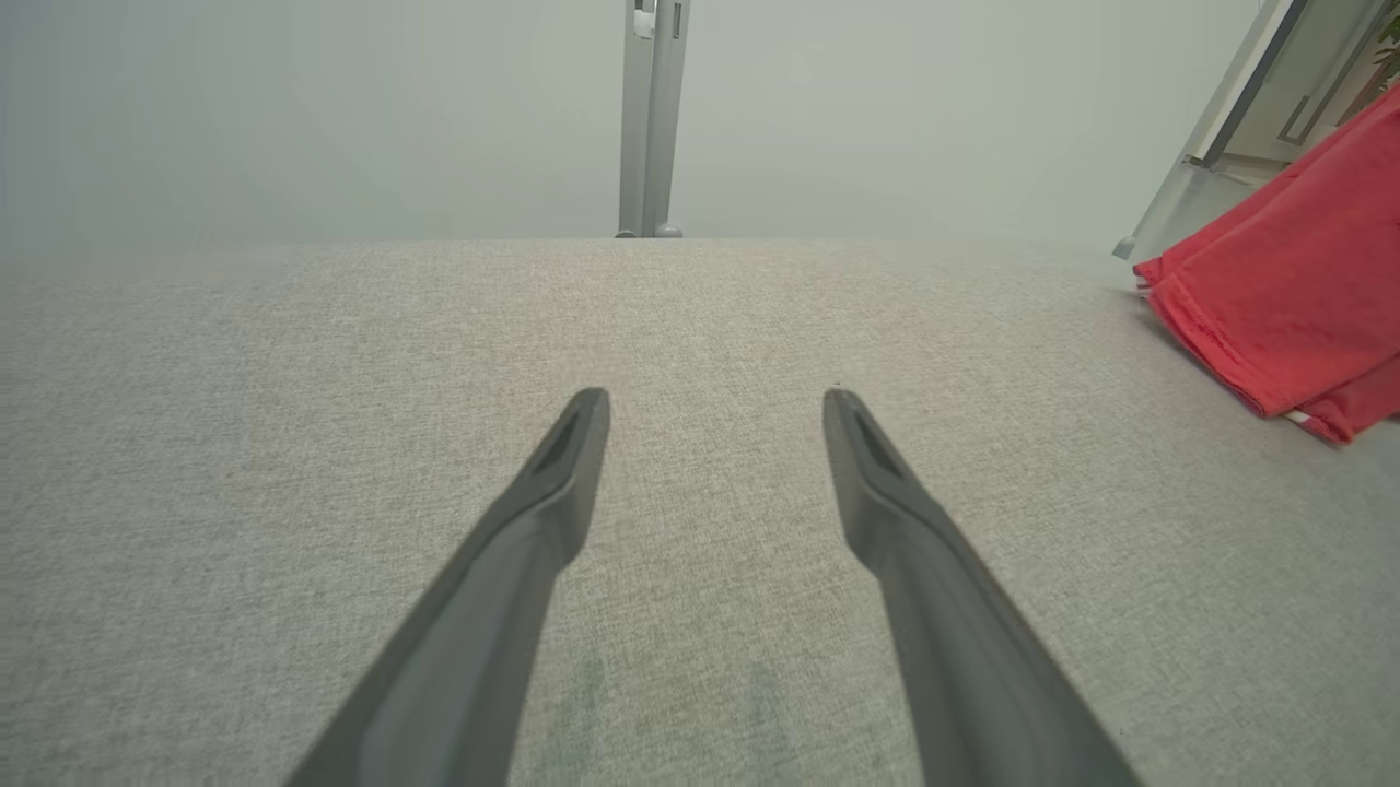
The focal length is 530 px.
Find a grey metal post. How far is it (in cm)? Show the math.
Location: (660, 114)
Edges: (621, 117), (678, 120)
Size in the image = √((678 − 621)² + (120 − 117)²) = 57 px
Real size ≈ 7.1 cm
Depth = focal length × real size / size in the image = 530 × 7.1 / 57 = 66.0 cm
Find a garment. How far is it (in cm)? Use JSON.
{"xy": [1292, 283], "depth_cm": 31.2}
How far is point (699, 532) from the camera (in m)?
0.182
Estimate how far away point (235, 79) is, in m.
0.488
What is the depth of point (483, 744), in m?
0.058
